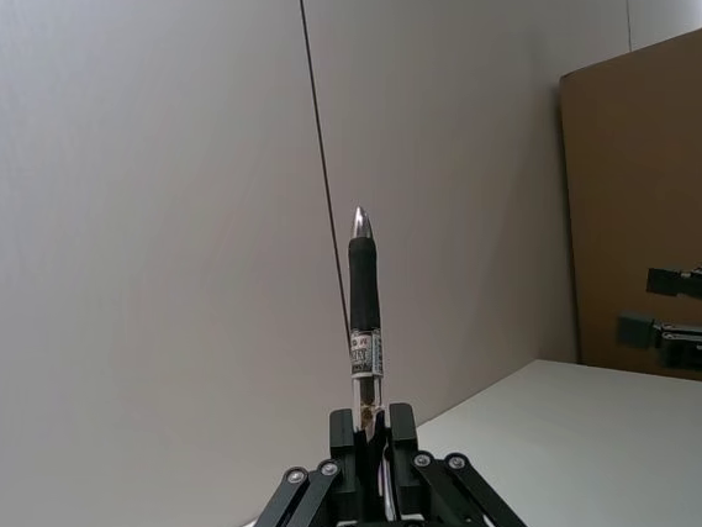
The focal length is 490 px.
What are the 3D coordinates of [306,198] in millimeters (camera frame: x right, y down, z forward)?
(-51, -75, 562)

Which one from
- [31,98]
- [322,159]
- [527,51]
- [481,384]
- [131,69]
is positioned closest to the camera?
[31,98]

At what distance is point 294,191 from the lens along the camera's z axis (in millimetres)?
552

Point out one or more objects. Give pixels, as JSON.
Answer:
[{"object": "pen", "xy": [363, 306]}]

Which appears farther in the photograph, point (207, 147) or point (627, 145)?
point (627, 145)

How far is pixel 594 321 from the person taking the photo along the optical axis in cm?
91.3

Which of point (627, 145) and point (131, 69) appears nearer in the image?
point (131, 69)

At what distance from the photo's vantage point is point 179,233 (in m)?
0.468

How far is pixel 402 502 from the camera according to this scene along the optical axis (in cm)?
14.4

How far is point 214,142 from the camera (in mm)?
490

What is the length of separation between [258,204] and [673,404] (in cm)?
62.6

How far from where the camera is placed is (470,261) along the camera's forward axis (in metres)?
0.756

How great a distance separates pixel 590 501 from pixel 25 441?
50.9cm

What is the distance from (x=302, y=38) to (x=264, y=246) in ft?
0.813

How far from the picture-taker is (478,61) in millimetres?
773

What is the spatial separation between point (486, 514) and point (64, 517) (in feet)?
1.361

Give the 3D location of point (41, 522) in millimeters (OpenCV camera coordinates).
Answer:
(-252, 211, 393)

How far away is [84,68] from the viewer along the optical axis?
41.5cm
